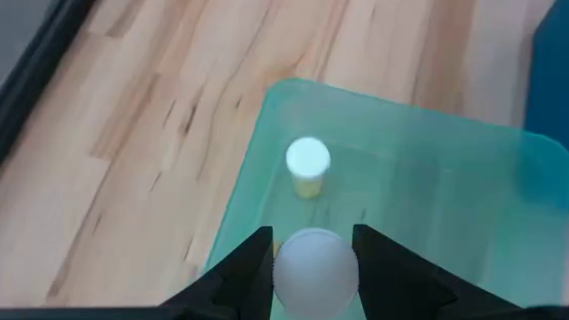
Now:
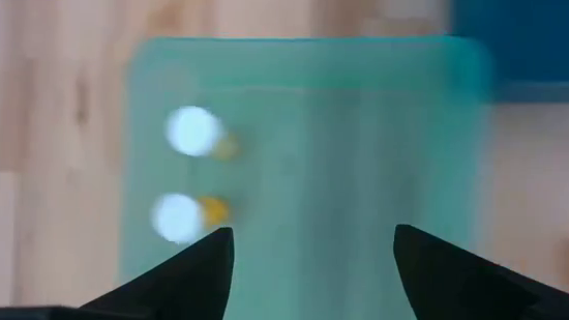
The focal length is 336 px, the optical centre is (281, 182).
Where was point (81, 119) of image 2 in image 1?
[185, 131]
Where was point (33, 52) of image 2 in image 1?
[162, 69]
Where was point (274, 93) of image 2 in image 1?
[363, 152]
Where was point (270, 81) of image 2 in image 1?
[361, 141]
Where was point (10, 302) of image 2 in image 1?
[56, 279]
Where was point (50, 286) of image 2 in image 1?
[101, 273]
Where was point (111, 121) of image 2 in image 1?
[211, 139]
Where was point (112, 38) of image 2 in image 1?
[233, 75]
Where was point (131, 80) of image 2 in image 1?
[239, 110]
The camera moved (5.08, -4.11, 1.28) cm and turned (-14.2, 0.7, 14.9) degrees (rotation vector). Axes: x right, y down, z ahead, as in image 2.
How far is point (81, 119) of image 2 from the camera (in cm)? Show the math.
In image 1: (185, 131)
Lens distortion: small
Without the rotation = (185, 131) rotated by (14.2, -0.7, -14.9) degrees = (153, 71)
Shift in x = 153 - 81 = 72 px
Pixels from centre = 153 - 281 = -128 px
Depth = (focal length * move right - pixels from centre * move ahead) / shift = (336 * 5.08 - (-128) * 1.28) / 72 = (1706.88 - (-163.84)) / 72 = 1870.72 / 72 = 26.0 cm
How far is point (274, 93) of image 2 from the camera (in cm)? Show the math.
In image 1: (363, 152)
Lens distortion: small
Without the rotation = (363, 152) rotated by (14.2, -0.7, -14.9) degrees = (341, 44)
Shift in x = 341 - 274 = 67 px
Pixels from centre = 341 - 281 = 60 px
Depth = (focal length * move right - pixels from centre * move ahead) / shift = (336 * 5.08 - 60 * 1.28) / 67 = (1706.88 - 76.8) / 67 = 1630.08 / 67 = 24.3 cm
